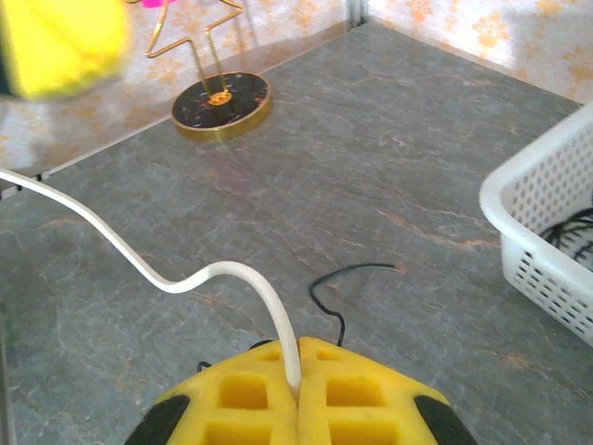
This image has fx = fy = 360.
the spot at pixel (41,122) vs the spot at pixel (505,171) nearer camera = the spot at pixel (505,171)
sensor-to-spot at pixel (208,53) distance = 630 mm
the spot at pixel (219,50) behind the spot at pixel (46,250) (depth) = 213 mm
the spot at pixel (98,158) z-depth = 529 mm
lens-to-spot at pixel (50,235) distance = 442 mm
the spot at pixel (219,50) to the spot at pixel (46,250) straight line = 428 mm
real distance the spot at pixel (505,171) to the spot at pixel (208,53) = 543 mm
